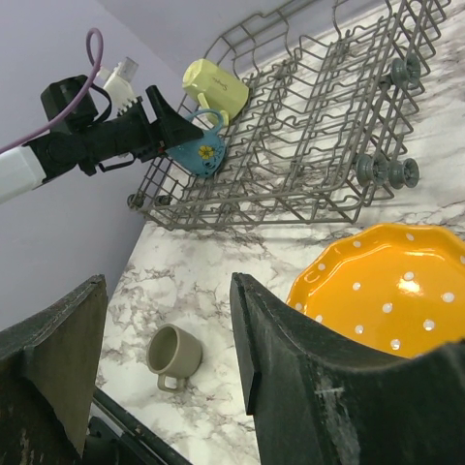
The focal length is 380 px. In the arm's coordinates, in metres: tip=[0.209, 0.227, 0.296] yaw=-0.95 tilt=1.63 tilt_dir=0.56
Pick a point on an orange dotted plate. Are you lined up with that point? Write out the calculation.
Orange dotted plate: pixel (395, 300)
Spot straight below the gripper: (443, 442)
Error right in the picture: about 0.025 m, ignoring height (the point only appears left of the landing spot because of the viewpoint)
Error up in the picture: about 0.092 m
Picture right, in the arm's axes = (cos(yaw), sin(yaw)) = (cos(-0.95), sin(-0.95)) = (0.582, -0.813)
Picture up, in the arm's axes = (-sin(yaw), cos(yaw)) = (0.813, 0.582)
Move = error right * picture right + error up * picture up = 0.025 * (0.582, -0.813) + 0.092 * (0.813, 0.582) = (0.089, 0.033) m
Target = tip + move = (0.209, 0.227) + (0.089, 0.033) = (0.298, 0.260) m
Length of the move = sqrt(0.089^2 + 0.033^2) = 0.095 m
Lined up (within 0.02 m)? 0.095 >= 0.02, so no
